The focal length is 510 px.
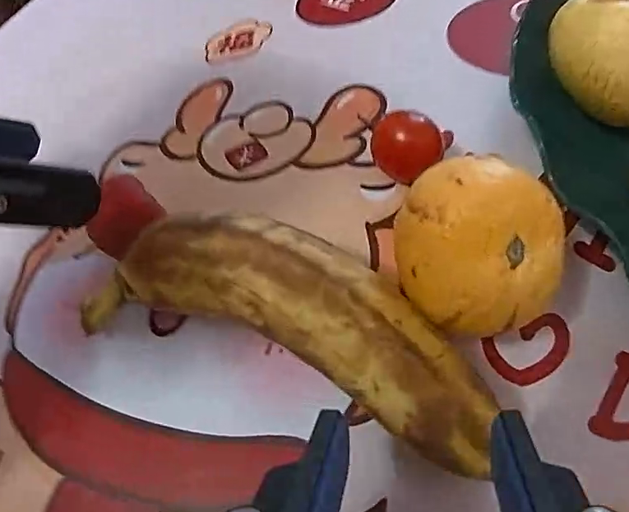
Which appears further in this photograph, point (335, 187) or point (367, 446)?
point (335, 187)

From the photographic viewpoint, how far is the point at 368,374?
0.437 feet

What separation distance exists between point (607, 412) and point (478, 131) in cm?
12.7

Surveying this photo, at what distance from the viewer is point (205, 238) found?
159mm

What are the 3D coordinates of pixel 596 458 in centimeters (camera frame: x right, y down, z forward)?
(8.9, 6.5, 13.3)

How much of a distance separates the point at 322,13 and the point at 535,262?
0.204 meters

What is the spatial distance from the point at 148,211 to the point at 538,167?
15.5 cm

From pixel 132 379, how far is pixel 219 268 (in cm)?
6.2

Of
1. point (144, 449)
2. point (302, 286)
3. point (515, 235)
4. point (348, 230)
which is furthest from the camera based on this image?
point (348, 230)

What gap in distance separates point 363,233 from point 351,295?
0.053 metres

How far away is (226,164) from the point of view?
0.218 m

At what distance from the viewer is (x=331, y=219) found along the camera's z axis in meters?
0.194

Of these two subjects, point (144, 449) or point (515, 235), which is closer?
point (515, 235)

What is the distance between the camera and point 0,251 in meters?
0.225

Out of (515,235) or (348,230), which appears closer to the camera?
(515,235)

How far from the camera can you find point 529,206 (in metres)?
0.125

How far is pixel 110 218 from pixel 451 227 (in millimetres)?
123

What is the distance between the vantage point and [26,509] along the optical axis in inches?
6.31

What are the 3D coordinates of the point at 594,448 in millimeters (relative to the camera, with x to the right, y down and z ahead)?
(88, 62, 135)

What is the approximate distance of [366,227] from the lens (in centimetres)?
18.9

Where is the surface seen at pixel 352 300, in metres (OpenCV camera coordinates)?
(0.010, 0.012, 0.139)

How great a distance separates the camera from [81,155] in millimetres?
243

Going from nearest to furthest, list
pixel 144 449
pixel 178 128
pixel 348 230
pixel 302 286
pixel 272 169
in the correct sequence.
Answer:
1. pixel 302 286
2. pixel 144 449
3. pixel 348 230
4. pixel 272 169
5. pixel 178 128
